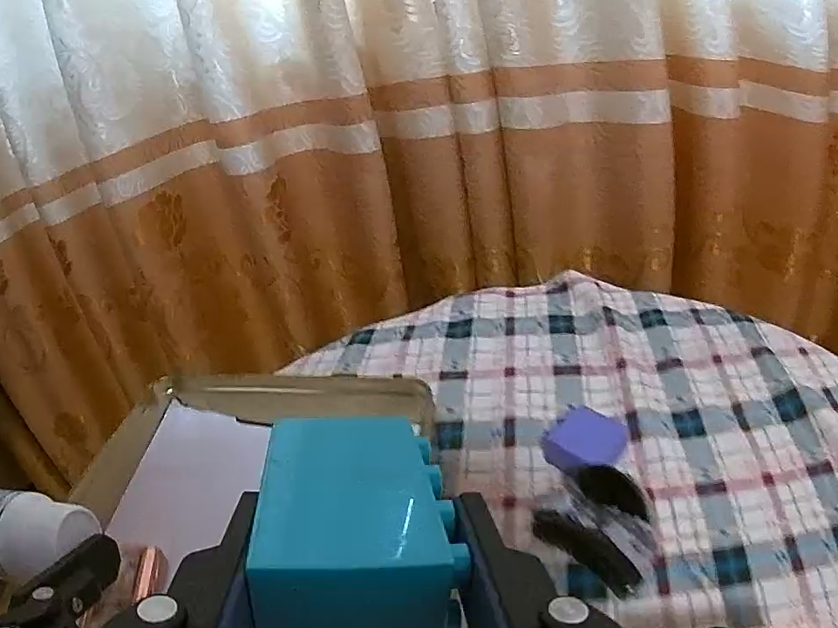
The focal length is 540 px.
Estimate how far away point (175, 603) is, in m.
0.08
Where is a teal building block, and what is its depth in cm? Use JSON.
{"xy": [353, 564], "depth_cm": 9.2}
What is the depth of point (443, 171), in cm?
55.7
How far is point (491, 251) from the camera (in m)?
0.60
